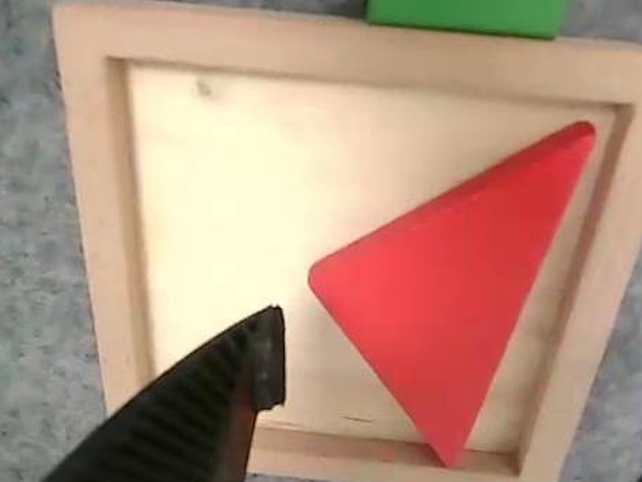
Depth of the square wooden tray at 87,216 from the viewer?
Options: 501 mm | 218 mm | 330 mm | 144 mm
144 mm
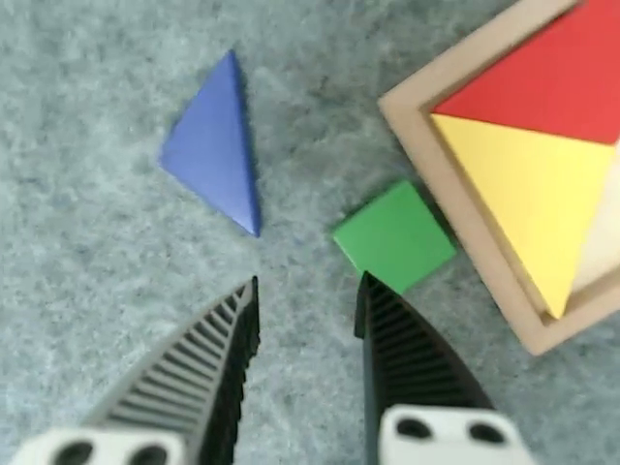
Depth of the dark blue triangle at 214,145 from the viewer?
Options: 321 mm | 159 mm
159 mm
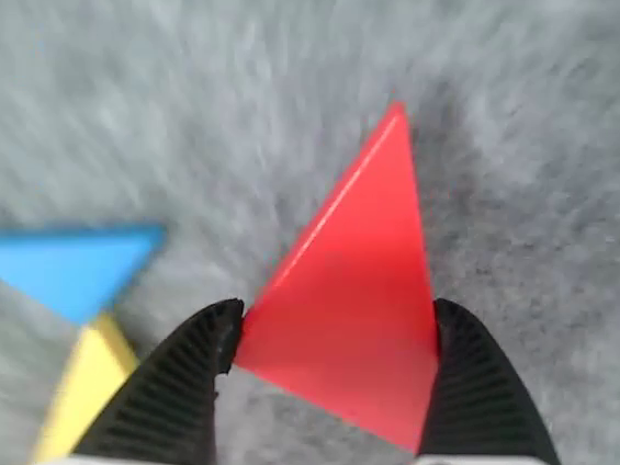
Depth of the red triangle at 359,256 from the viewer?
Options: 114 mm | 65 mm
114 mm
